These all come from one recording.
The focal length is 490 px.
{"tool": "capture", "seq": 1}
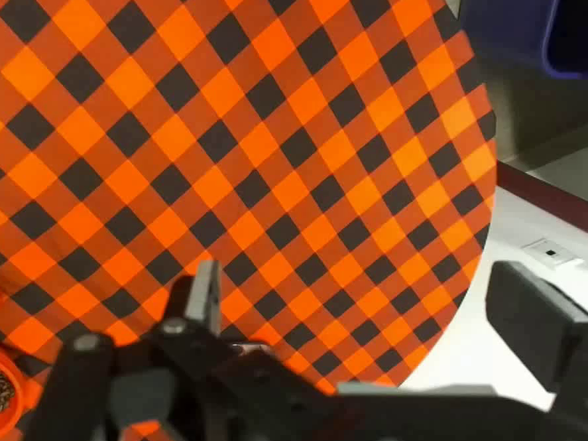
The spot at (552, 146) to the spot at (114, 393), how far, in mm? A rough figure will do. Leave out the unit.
1533
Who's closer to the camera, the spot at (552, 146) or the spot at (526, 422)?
spot at (526, 422)
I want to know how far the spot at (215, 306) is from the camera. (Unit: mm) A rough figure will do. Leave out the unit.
134
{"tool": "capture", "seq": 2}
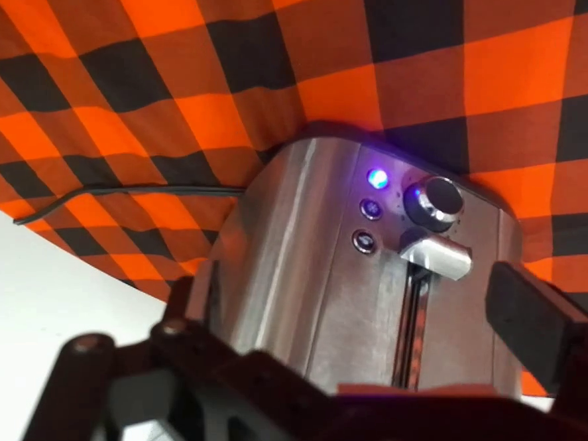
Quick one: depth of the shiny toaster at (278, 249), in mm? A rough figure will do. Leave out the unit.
205
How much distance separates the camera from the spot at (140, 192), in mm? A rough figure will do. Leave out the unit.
341
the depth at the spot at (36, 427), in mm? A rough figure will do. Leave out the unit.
82
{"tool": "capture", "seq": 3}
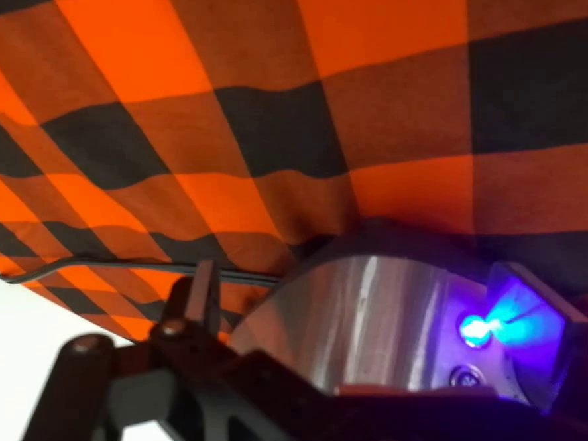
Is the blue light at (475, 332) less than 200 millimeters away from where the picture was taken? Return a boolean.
true
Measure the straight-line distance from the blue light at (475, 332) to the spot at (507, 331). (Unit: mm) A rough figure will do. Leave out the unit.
10
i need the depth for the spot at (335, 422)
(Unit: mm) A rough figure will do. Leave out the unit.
81
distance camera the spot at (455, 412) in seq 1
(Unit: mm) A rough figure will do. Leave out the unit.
94
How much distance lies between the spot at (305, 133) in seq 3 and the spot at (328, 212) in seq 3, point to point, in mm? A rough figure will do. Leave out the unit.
40
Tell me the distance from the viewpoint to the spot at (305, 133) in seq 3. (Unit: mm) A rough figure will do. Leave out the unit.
160
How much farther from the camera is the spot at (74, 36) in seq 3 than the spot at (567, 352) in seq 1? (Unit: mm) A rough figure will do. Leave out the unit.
24
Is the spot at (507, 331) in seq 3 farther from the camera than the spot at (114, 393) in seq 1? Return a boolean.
true
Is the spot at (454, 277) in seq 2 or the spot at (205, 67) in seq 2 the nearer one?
spot at (454, 277) in seq 2
